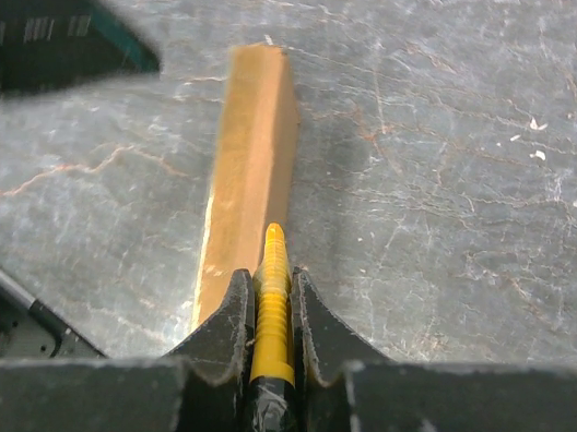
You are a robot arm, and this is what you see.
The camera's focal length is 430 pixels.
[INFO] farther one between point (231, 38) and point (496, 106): Point (231, 38).
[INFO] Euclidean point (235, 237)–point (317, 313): 0.145 m.
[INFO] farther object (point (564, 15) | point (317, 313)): Point (564, 15).
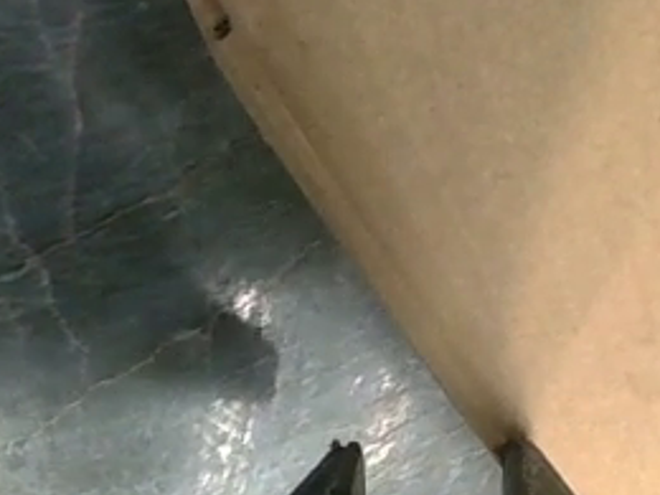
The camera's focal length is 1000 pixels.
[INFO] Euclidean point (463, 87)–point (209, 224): 0.045 m.
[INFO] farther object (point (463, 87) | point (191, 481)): Point (191, 481).
